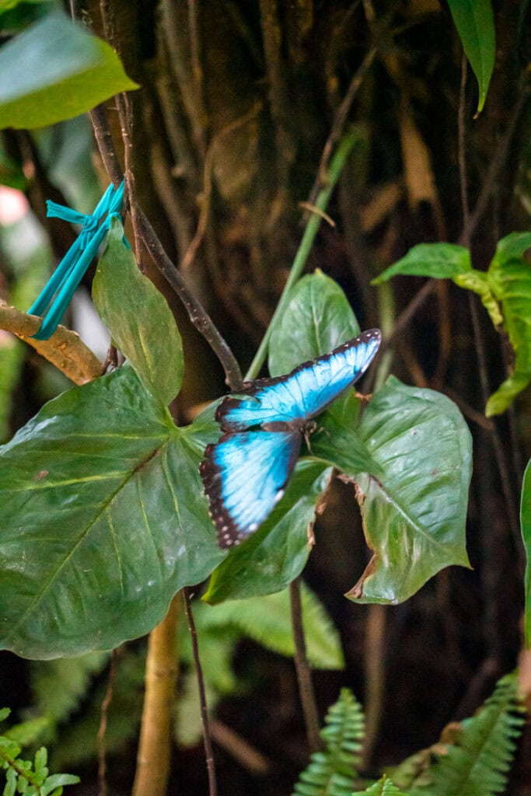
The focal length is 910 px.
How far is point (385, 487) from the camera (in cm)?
49.3
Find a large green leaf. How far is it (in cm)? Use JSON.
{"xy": [412, 491], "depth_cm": 48.3}
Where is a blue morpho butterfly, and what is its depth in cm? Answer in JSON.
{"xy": [272, 435], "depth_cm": 43.4}
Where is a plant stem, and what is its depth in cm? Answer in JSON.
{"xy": [165, 261], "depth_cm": 50.2}
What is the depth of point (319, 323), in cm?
56.1
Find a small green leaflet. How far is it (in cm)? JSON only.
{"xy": [138, 319], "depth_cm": 47.5}
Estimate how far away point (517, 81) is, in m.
0.689
